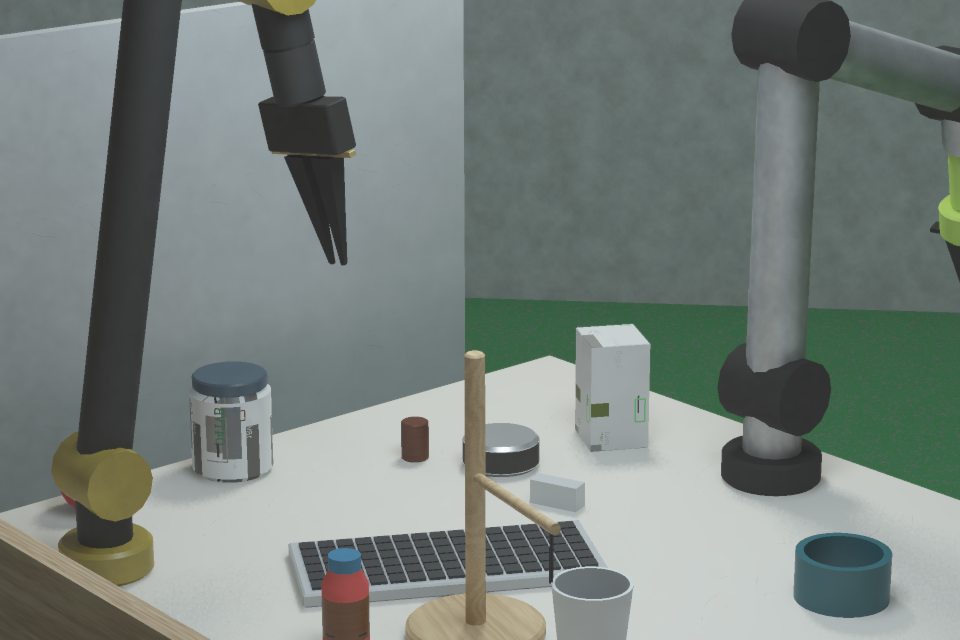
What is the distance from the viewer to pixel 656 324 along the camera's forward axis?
5392 millimetres

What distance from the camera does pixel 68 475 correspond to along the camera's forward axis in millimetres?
2222

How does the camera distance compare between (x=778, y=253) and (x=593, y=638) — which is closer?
(x=593, y=638)

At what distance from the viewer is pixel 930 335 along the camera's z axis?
5306 millimetres

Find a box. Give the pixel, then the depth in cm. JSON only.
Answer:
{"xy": [612, 387], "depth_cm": 256.0}

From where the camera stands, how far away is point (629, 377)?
256.0 cm

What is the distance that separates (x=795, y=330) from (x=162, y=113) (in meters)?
0.716

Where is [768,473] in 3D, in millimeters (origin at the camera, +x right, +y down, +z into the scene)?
(308, 164, 2440)

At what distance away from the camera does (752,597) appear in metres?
2.206

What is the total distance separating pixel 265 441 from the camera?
249.8cm

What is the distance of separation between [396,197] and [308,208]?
1.902 ft

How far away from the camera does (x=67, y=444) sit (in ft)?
7.354

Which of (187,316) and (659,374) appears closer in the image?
(187,316)

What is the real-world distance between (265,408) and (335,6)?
22.10 inches

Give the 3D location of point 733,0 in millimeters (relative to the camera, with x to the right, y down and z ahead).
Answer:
(588, -741, 5308)

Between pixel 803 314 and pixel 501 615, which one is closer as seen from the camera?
pixel 501 615

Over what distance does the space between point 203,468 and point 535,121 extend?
305.2cm

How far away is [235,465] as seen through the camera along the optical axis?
8.143 ft

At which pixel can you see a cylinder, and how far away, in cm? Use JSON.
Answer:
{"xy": [415, 439], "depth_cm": 254.0}
